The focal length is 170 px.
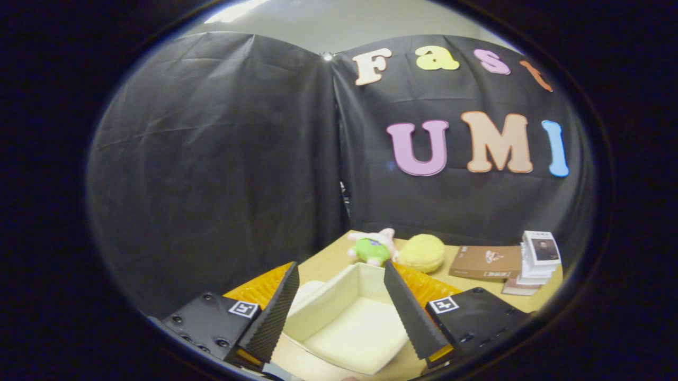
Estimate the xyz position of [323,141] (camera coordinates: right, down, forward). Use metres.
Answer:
(-0.108, -0.349, 0.890)

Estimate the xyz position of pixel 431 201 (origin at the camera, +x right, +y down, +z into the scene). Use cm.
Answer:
(44.1, 2.7, 79.2)

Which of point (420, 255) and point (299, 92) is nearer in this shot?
point (420, 255)

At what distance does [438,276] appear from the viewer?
0.444 m

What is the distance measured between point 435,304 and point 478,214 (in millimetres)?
829

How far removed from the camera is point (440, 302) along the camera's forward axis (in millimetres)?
64

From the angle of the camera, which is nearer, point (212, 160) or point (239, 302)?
point (239, 302)

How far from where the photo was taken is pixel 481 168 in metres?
0.596

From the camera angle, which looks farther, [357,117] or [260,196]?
[357,117]

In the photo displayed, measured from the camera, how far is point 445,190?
73.8cm

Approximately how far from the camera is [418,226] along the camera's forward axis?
33.52 inches

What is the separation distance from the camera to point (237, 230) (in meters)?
0.504

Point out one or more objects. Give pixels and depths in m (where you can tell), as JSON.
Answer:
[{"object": "yellow round cushion", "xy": [422, 253], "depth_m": 0.478}, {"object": "open cream storage box", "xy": [323, 309], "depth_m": 0.299}, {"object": "brown book", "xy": [485, 262]}, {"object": "pink-and-green plush toy", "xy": [374, 247], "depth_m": 0.553}]

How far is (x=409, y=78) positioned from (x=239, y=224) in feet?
3.731

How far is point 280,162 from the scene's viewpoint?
66.6 cm

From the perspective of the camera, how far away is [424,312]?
6.3 centimetres

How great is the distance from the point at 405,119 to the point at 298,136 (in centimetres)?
55.1

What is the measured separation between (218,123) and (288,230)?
562 millimetres
